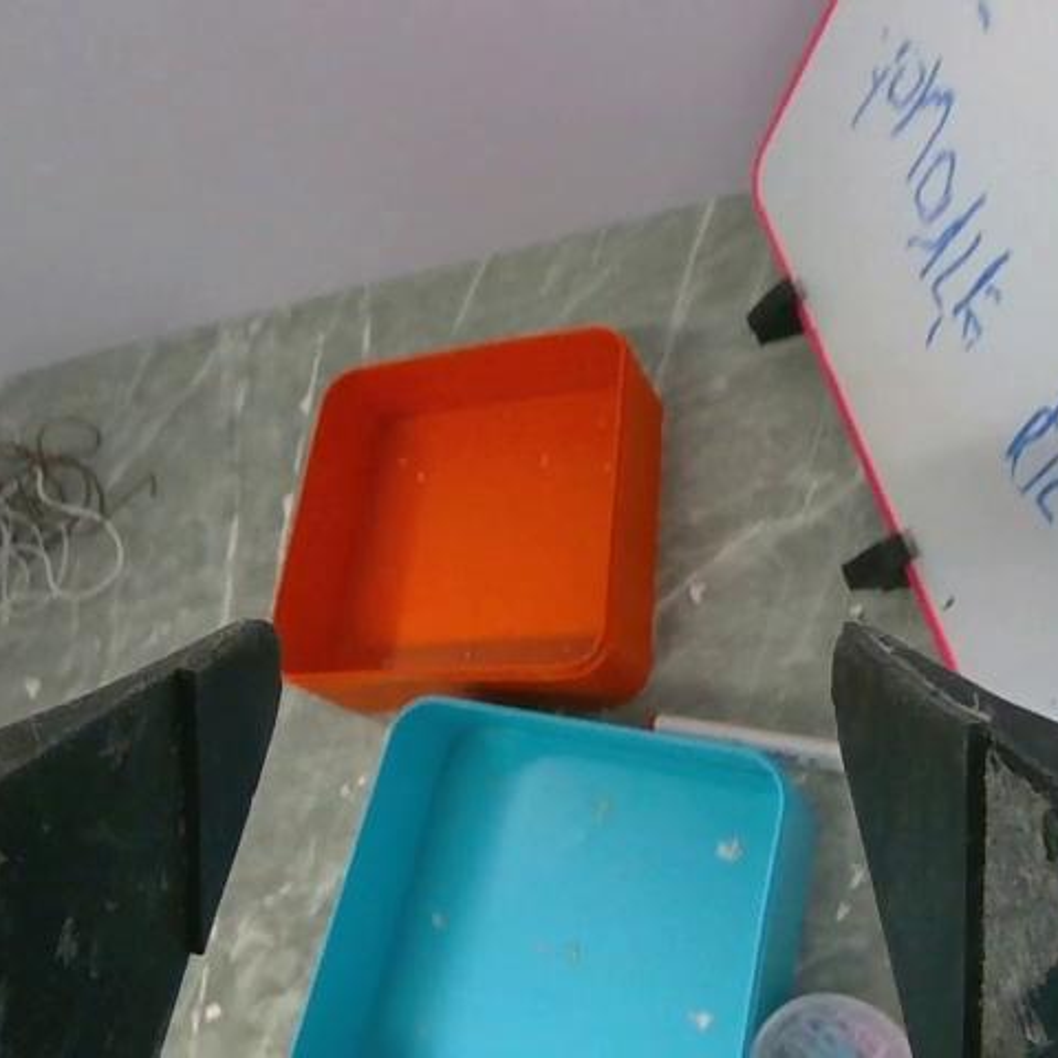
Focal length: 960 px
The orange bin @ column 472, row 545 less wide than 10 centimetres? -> No.
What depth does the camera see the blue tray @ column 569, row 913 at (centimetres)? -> Approximately 42.5 centimetres.
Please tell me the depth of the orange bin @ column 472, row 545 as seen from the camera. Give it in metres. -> Approximately 0.527 metres.
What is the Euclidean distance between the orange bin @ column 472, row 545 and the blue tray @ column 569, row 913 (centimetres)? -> Approximately 19.9 centimetres.
